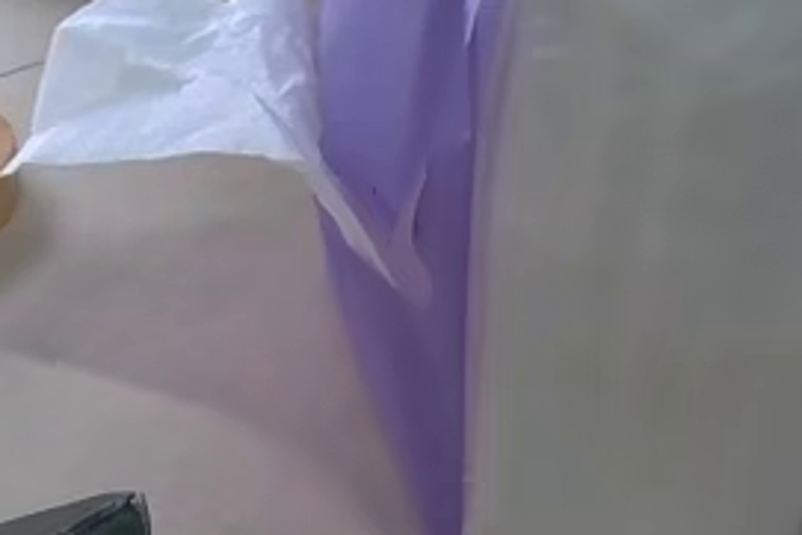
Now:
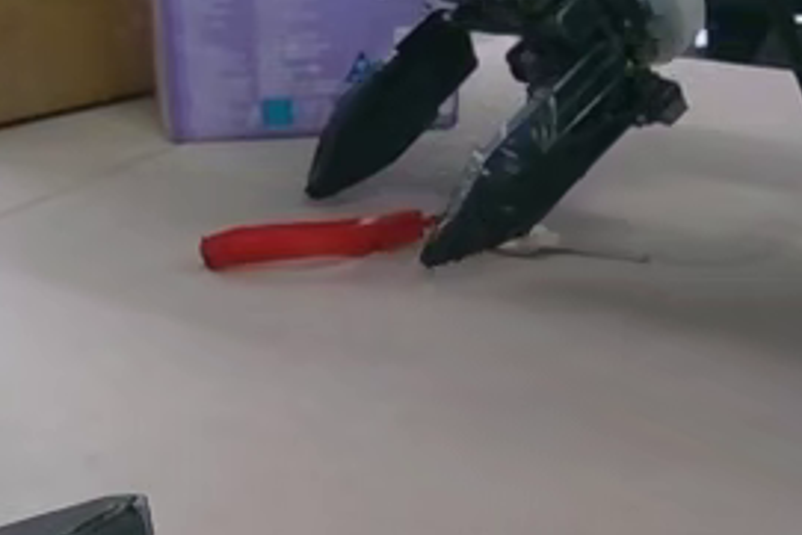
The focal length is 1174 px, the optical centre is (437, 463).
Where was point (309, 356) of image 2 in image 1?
hidden
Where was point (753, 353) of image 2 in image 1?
hidden
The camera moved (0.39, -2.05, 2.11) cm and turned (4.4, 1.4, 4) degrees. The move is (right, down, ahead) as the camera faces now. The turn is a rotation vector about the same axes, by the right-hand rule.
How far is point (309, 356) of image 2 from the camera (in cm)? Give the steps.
In image 1: hidden, so can't triangulate
Depth by eye ~ 28.7 cm
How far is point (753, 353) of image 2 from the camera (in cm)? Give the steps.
In image 1: hidden, so can't triangulate
Depth by eye ~ 29.7 cm
